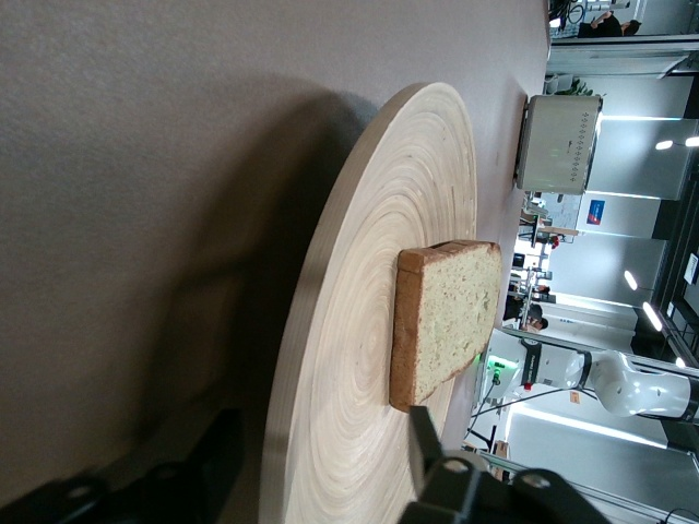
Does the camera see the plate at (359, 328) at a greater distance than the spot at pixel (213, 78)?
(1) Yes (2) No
1
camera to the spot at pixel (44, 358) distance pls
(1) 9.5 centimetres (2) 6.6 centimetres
1
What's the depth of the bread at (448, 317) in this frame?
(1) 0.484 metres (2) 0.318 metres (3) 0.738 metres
2
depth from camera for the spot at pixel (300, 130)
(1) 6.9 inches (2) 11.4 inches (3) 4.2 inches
1
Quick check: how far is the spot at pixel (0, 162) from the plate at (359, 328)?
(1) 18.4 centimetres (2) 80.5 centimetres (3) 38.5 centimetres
1
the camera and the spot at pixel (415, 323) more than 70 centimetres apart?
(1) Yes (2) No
2
